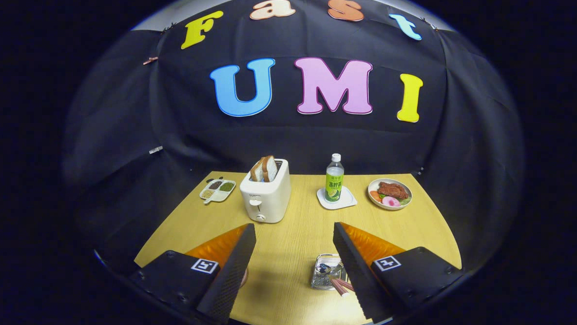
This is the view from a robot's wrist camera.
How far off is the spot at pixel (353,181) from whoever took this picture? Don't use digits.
Seventy-three centimetres
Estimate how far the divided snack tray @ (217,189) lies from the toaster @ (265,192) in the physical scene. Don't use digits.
Forty-one centimetres
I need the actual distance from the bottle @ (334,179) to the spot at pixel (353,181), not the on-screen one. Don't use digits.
Twenty-six centimetres
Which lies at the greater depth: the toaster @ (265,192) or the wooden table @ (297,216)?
The wooden table
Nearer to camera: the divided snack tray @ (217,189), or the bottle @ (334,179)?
The bottle
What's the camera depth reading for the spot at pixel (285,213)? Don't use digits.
Fifty-eight centimetres
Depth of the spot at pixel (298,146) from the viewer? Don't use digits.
Seventy-nine centimetres
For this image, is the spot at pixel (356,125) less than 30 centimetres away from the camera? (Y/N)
N
